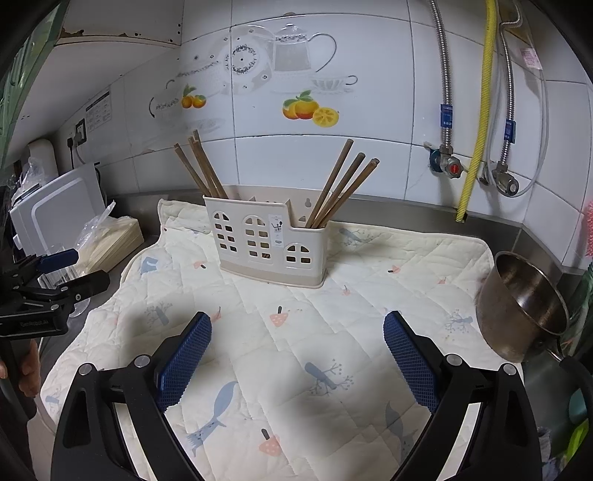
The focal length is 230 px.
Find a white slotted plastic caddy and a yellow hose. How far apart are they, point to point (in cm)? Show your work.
White slotted plastic caddy: pixel (262, 238), depth ≈ 33.3 cm
Yellow hose: pixel (462, 206), depth ≈ 34.5 cm
Difference across the image ≈ 37.3 cm
Depth difference = 34.5 - 33.3 = 1.2 cm
Distance = √(difference across the image² + depth difference²) = √(37.3² + 1.2²) = 37.3 cm
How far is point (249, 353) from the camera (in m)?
0.262
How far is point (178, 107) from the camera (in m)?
0.374
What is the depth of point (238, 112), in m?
0.367
